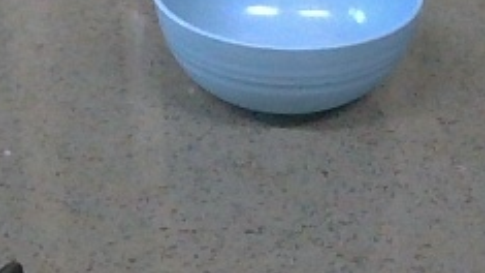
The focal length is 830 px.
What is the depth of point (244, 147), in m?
0.384
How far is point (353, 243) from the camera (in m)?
0.328
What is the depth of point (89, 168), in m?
0.365
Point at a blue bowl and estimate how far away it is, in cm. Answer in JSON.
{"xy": [279, 21], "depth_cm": 46.0}
